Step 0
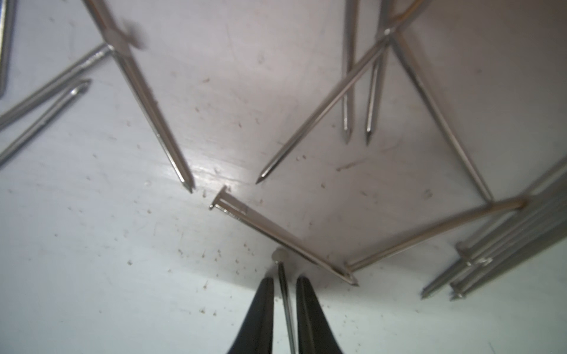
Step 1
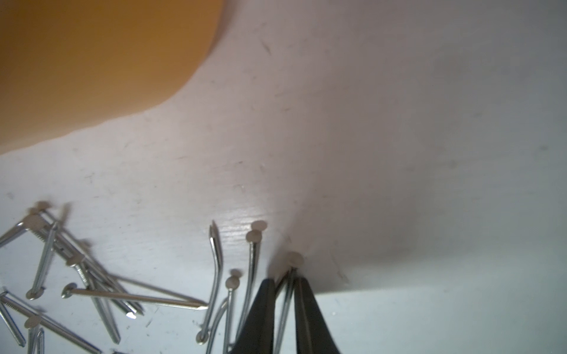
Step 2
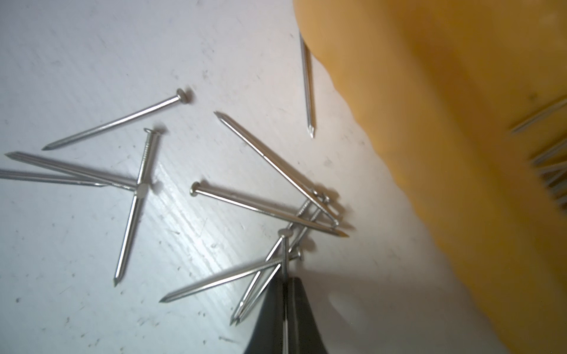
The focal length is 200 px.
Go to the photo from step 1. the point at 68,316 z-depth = 12 cm
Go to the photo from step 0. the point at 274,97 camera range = 6 cm
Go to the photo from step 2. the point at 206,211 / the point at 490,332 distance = 14 cm
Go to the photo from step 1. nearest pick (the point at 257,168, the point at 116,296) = the point at 257,168
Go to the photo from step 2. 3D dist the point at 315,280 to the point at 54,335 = 13 cm
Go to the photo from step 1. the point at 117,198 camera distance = 8 cm
